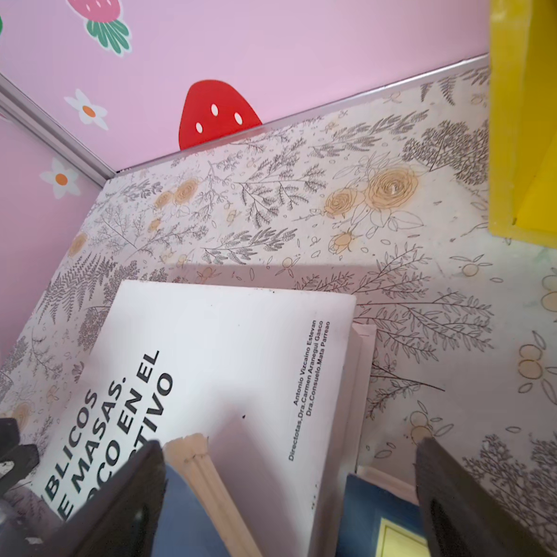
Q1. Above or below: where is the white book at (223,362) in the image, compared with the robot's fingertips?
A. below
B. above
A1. B.

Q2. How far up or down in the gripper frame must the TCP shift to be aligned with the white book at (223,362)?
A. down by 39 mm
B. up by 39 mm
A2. A.

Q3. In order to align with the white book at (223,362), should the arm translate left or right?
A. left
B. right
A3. A.

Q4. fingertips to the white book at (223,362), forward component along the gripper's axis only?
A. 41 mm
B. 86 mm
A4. B.

